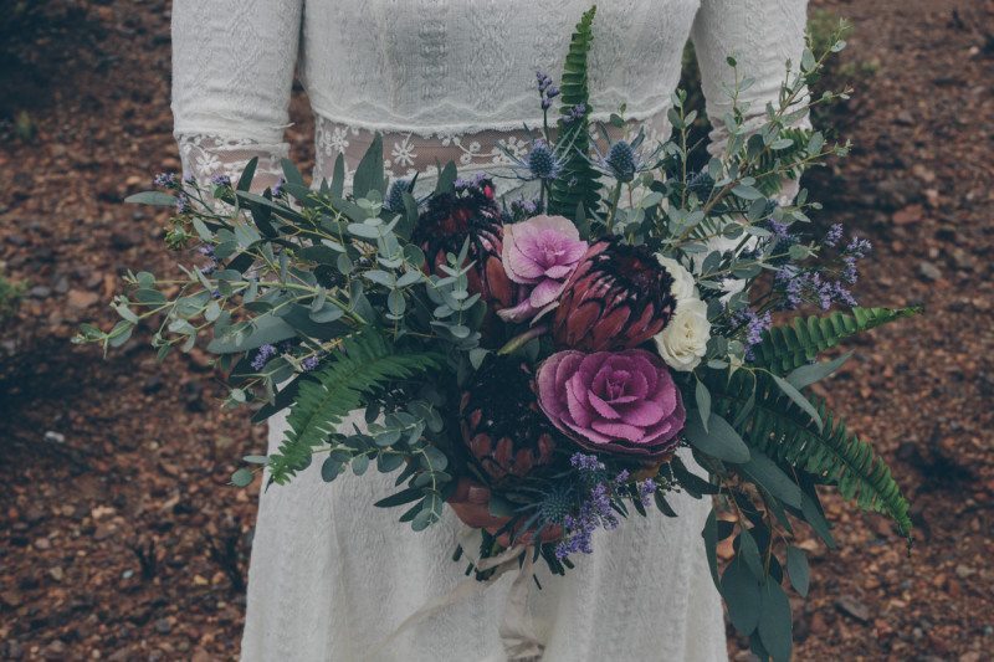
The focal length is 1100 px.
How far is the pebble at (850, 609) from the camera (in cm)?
312.3
